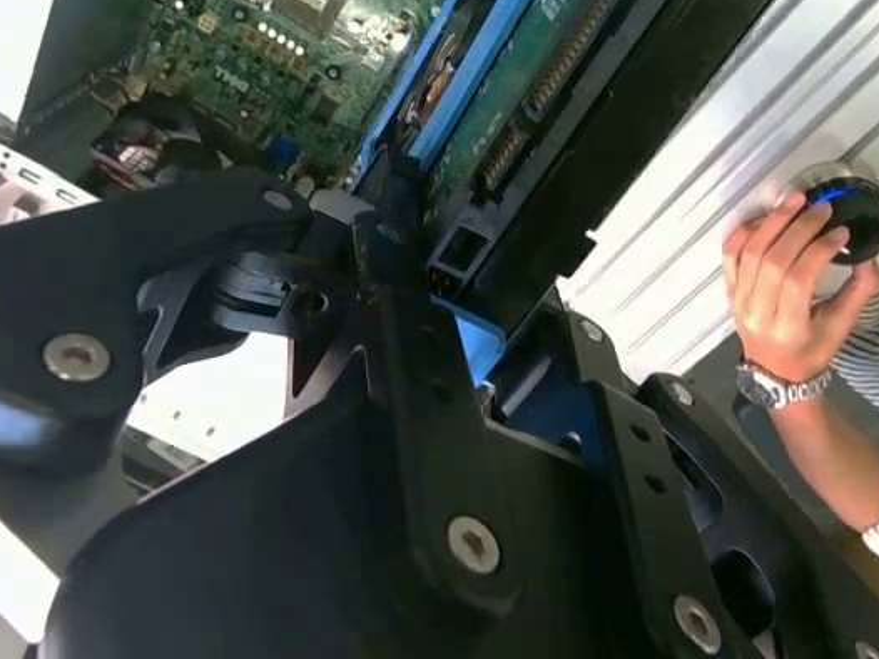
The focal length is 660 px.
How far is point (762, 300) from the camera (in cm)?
49.8
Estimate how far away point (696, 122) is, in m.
0.486
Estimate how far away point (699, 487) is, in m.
0.107
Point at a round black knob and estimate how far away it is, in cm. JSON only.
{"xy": [849, 211], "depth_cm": 46.5}
